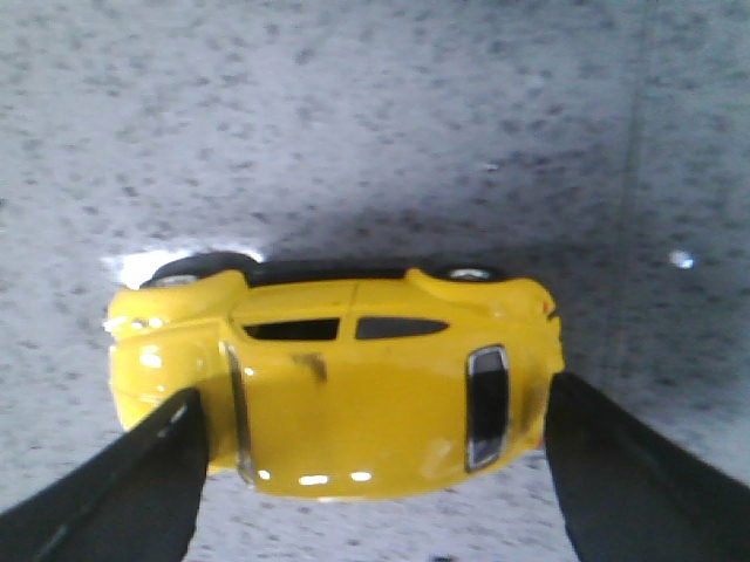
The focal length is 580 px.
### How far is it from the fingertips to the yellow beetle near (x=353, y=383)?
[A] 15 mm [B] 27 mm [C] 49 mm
[A] 15 mm

